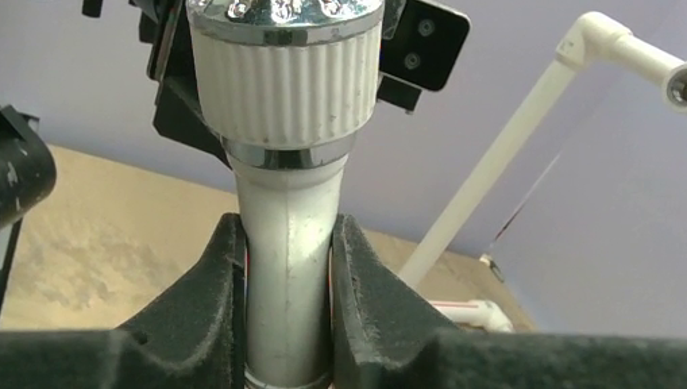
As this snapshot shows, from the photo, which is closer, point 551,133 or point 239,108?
point 239,108

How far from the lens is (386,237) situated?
0.882 meters

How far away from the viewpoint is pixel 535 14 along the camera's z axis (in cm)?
79.6

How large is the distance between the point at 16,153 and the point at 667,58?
48.4 cm

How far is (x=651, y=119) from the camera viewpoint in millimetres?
835

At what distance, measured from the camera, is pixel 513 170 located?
94.7 centimetres

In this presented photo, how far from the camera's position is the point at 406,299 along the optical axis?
91 millimetres

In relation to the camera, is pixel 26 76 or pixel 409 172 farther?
pixel 409 172

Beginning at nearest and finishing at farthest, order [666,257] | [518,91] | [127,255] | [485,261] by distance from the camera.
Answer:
[127,255] → [666,257] → [518,91] → [485,261]

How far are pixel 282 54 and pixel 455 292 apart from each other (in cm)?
77.9

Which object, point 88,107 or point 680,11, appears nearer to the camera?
point 88,107

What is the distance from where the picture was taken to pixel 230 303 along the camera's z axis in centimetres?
9.1

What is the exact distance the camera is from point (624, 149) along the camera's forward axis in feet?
2.820

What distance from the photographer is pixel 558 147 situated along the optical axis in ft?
3.097

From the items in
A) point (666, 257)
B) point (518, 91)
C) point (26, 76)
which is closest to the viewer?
point (26, 76)

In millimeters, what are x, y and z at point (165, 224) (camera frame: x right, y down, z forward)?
(-197, 33, 634)

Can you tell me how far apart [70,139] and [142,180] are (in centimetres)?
10.7

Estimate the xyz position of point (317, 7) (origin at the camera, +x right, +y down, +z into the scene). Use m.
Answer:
(-0.005, -0.032, 0.100)

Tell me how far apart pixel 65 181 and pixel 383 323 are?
606 mm

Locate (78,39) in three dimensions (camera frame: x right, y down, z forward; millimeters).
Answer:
(-298, -173, 628)

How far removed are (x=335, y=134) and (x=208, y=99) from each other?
0.083 feet

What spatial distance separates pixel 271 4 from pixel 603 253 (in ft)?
2.771

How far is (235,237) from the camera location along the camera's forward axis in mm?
118
